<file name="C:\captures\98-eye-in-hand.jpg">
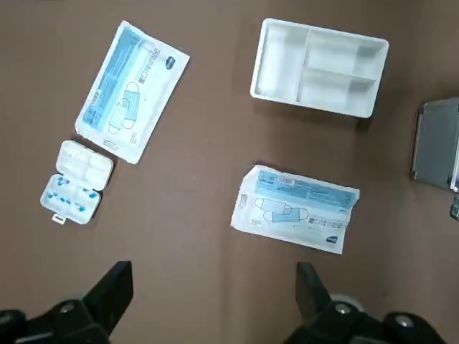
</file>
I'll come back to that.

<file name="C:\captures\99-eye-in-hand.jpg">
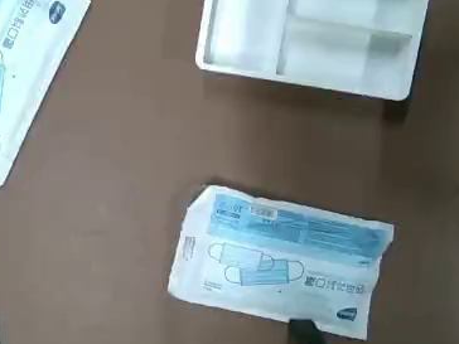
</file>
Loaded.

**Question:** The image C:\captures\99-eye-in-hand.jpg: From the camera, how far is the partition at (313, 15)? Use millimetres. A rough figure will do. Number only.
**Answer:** 567

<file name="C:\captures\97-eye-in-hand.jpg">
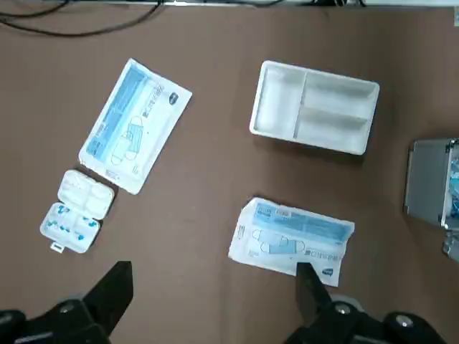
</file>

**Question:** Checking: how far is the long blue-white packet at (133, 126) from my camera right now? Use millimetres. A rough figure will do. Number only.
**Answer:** 574

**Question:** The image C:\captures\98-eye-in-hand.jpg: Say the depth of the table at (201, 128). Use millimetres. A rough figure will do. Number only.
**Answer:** 569

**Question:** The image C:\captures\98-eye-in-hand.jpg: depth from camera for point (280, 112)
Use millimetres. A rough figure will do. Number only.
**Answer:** 561

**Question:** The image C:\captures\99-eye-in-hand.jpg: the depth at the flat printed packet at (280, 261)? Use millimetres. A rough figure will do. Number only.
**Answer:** 583

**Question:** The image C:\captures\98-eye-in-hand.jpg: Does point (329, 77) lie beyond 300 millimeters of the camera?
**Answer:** yes

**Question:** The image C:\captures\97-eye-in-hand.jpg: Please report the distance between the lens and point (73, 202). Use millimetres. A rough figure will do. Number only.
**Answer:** 588

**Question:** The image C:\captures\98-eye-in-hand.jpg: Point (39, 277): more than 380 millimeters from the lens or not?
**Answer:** yes

